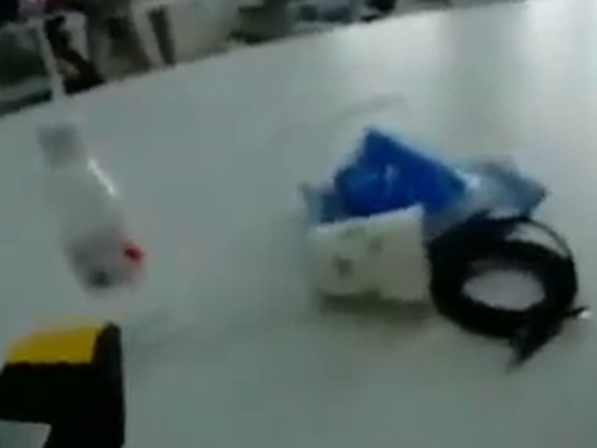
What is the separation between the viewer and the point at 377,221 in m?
0.325

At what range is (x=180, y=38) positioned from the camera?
2965mm

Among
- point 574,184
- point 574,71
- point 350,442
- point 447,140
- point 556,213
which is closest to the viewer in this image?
point 350,442

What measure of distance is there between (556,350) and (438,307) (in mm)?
91

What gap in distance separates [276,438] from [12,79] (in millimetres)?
2672

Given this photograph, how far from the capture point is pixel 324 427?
26.3 cm

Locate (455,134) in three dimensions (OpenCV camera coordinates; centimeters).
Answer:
(20.1, -11.3, 56.4)

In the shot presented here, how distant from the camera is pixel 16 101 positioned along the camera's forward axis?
7.201ft

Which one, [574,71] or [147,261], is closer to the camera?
[147,261]

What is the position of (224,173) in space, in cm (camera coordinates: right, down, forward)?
(-9.2, -5.9, 56.4)

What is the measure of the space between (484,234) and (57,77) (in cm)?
239.2

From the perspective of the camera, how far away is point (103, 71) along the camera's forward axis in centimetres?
255.3

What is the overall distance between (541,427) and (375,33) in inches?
44.23

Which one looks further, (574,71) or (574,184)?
(574,71)

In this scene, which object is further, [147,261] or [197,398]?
[147,261]

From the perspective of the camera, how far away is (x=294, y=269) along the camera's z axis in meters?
0.395

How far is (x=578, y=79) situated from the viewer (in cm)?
66.9

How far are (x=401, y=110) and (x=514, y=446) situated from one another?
53.1 centimetres

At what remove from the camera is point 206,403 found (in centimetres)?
29.0

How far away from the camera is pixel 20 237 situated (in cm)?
49.3

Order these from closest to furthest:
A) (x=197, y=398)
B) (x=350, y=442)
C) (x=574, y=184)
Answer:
(x=350, y=442) → (x=197, y=398) → (x=574, y=184)

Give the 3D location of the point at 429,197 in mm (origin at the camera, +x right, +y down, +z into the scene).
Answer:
(109, -21, 378)

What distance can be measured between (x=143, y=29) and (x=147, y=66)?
231 millimetres
